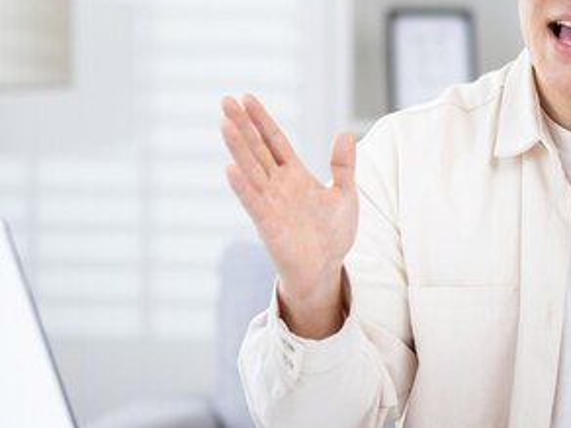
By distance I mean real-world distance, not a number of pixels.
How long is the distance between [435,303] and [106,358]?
8.02ft

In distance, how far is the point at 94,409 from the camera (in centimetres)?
422

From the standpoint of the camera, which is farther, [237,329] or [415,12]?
[415,12]

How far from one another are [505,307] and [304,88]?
2321mm

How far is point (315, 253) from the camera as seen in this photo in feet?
4.98

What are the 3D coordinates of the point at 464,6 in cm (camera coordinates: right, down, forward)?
(43, -50, 402)

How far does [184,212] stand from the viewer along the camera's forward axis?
13.8 ft

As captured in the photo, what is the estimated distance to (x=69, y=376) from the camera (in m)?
4.24

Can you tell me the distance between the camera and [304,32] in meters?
4.16

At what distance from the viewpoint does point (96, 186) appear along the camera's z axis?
4219 mm

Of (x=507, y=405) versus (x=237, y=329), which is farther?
(x=237, y=329)

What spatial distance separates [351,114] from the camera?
3866 mm

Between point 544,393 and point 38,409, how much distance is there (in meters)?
0.77

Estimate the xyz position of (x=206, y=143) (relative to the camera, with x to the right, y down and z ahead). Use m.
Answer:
(-0.20, -0.17, 4.20)

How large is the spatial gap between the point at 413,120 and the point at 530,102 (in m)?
0.14

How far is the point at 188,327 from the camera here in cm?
422

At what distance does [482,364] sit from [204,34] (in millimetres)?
2435

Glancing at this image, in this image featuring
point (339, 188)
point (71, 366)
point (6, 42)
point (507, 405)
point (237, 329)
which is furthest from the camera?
point (71, 366)

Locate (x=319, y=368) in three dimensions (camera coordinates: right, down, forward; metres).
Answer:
(0.03, 0.15, 1.61)

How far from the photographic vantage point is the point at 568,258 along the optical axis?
187 cm

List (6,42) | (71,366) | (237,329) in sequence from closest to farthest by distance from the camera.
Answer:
(237,329), (6,42), (71,366)

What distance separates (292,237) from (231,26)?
273 cm
